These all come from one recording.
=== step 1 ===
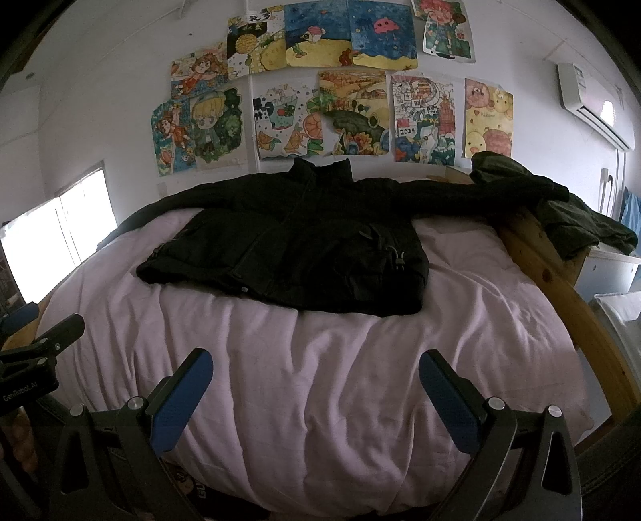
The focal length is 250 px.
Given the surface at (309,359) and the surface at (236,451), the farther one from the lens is the surface at (309,359).
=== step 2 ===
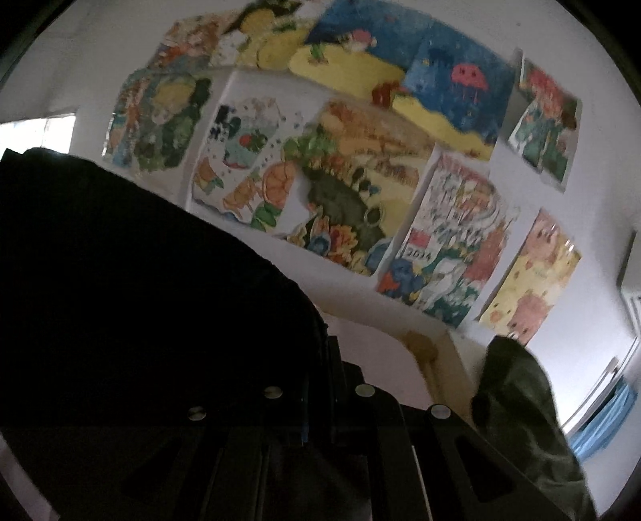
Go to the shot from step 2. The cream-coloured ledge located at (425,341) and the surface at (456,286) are 15.3 cm apart.
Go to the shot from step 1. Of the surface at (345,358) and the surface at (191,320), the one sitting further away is the surface at (191,320).
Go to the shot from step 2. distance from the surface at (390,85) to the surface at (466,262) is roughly 42.7 cm
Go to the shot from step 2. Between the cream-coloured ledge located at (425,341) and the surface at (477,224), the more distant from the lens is the cream-coloured ledge located at (425,341).
